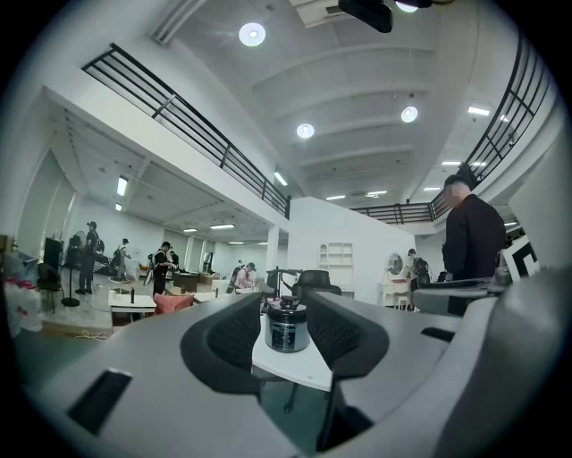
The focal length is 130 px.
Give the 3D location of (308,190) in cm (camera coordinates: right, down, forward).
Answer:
(145.5, -220.7, 798.6)

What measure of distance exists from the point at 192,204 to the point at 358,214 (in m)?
5.613

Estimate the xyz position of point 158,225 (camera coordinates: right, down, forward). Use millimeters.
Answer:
(-6444, -26, 5447)

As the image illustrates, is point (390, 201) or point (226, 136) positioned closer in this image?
point (226, 136)

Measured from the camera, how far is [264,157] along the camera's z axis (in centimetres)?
492.2

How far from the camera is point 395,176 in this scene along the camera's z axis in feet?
19.074

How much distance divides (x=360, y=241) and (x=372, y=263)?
2.570 feet

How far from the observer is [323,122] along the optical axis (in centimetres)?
472.3

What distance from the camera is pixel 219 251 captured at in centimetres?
730.0

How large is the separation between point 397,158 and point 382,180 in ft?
4.535

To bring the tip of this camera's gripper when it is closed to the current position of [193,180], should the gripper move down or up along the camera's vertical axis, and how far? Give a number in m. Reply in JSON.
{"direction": "up", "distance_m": 0.955}

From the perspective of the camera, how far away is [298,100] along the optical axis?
12.869 ft

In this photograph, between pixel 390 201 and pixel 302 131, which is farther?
pixel 390 201

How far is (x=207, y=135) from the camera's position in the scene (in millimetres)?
2571

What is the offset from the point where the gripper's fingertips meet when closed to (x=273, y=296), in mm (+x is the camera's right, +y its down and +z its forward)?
(-278, 1566, 2800)

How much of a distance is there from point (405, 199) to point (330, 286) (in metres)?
7.525

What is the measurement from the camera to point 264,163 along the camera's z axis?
4903 millimetres

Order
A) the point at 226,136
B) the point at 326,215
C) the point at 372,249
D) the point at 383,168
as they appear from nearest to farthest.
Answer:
1. the point at 226,136
2. the point at 372,249
3. the point at 326,215
4. the point at 383,168

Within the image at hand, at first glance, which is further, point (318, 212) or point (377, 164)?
point (377, 164)

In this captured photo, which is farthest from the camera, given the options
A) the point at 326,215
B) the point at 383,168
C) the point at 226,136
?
the point at 383,168

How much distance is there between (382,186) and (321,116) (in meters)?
4.865

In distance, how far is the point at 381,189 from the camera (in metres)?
6.430

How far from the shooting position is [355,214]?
451.8 centimetres

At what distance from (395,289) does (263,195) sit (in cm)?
498.8

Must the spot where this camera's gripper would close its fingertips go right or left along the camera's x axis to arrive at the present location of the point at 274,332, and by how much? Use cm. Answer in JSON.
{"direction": "left", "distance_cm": 6.2}

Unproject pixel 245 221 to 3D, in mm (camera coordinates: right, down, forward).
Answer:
(-1520, -194, 5099)

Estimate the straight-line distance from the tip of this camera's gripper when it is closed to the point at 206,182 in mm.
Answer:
2958
